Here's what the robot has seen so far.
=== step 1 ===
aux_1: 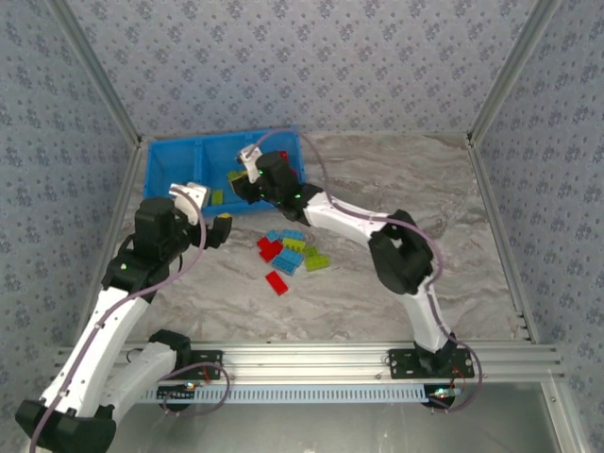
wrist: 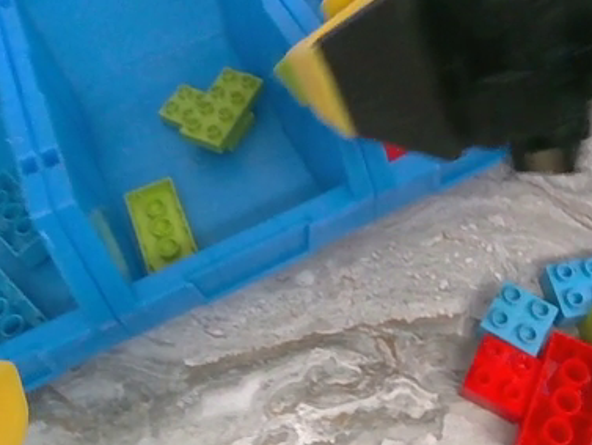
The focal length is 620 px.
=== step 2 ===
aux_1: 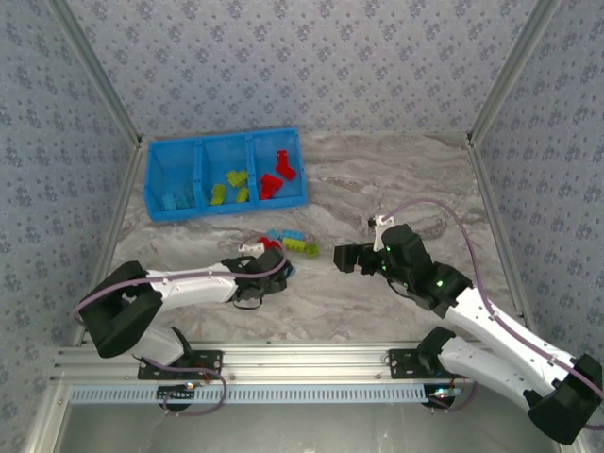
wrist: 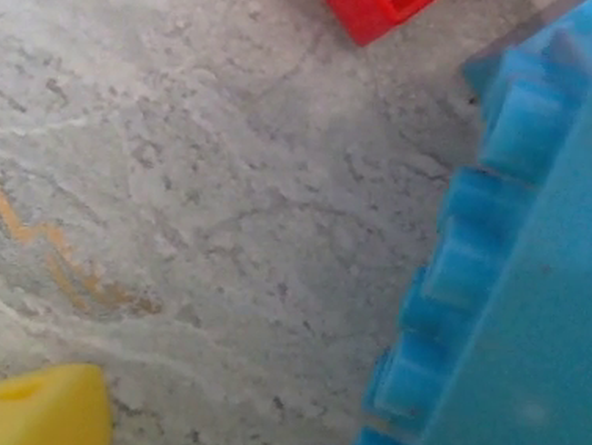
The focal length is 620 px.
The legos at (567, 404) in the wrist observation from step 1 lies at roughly twelve inches from the camera.
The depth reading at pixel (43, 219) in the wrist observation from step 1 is eleven inches.
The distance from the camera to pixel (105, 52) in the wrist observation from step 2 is four inches.
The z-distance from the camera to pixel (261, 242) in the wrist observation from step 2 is four inches.
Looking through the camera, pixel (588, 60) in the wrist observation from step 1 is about six inches away.
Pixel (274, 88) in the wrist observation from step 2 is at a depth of four inches.
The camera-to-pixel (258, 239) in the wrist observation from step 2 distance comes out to four inches.
